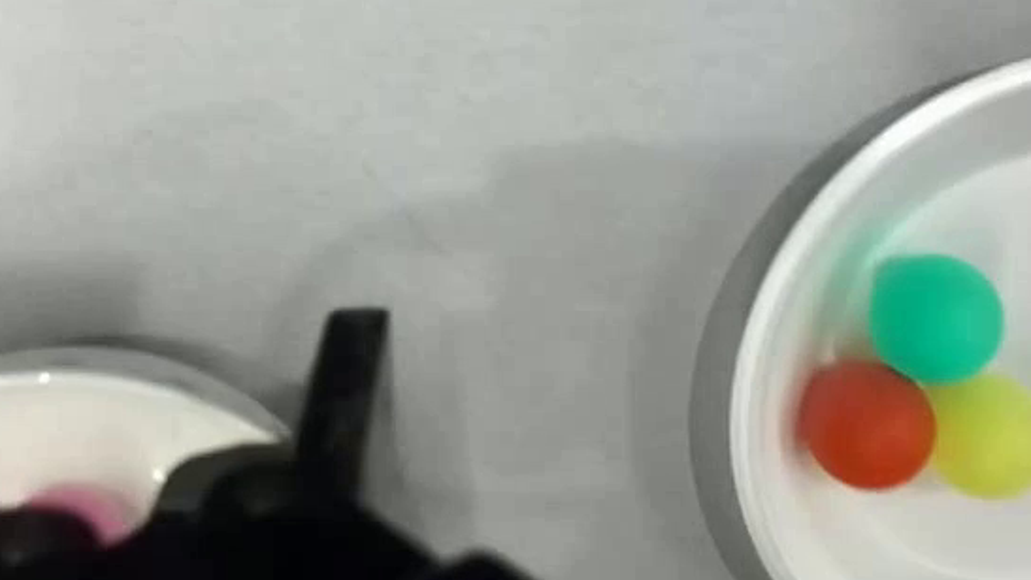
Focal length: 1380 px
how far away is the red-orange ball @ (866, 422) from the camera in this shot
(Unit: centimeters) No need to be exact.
41cm
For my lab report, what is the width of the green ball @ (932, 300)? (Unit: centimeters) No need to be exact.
4cm
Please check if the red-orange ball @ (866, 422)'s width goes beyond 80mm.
No
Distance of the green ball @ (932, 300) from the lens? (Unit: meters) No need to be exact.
0.42m
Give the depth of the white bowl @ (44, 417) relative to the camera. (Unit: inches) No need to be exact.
16in
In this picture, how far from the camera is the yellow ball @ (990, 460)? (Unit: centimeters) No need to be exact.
43cm
